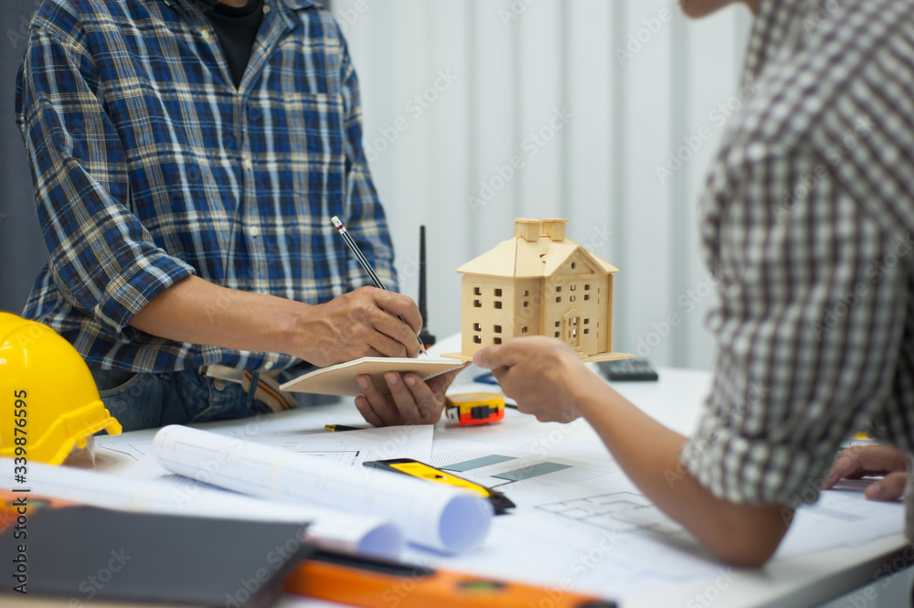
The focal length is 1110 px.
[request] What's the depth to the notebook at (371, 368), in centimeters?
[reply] about 124.8 centimeters
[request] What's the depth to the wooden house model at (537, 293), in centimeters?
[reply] about 116.2 centimeters
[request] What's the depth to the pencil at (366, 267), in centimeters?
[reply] about 136.5 centimeters
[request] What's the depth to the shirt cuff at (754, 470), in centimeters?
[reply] about 83.9 centimeters
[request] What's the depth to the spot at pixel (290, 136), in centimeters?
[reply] about 154.6 centimeters
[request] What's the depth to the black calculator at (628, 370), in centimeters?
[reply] about 163.1 centimeters
